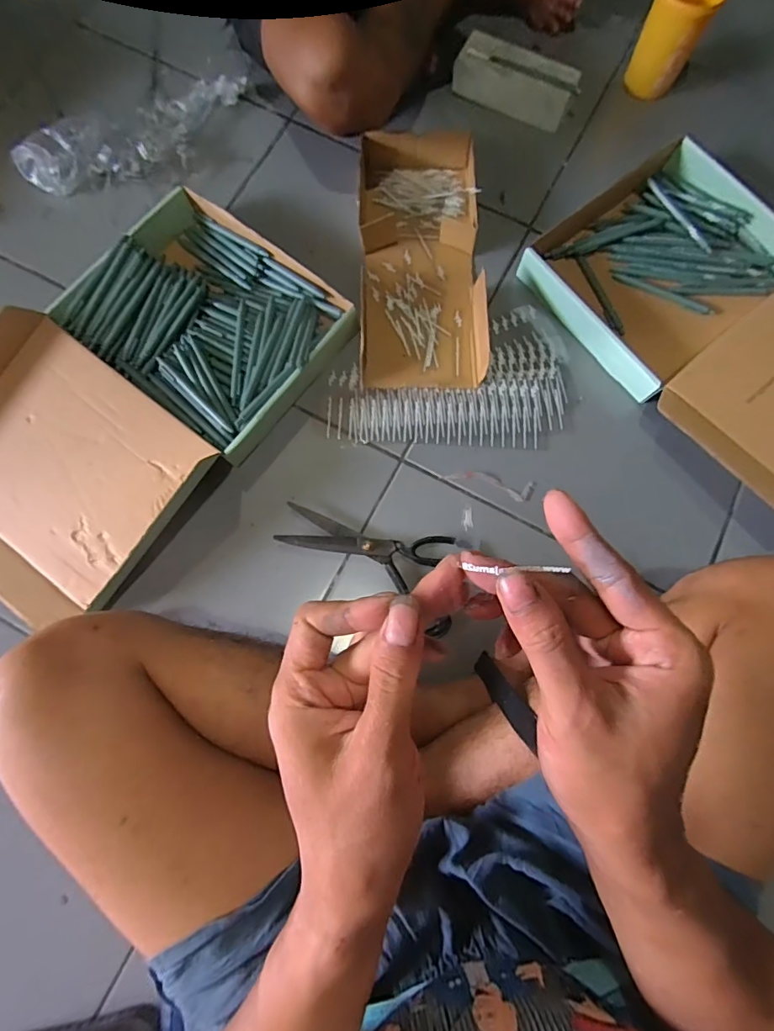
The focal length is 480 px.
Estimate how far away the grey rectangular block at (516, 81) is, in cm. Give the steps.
Edge pixels: (456, 58), (570, 104)
Actual size ~ 18.2 cm
Size in the image = sqrt((570 - 456)**2 + (104 - 58)**2) = 123 px
Depth = focal length * actual size / size in the image = 480 * 18.2 / 123 = 71.0 cm
